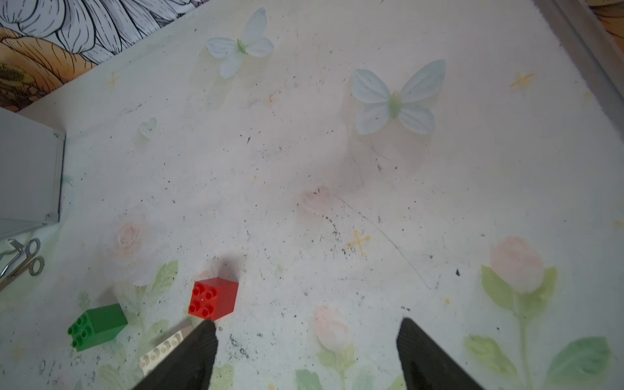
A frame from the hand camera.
Fingertips: closer than 10 cm to the dark green brick? -> no
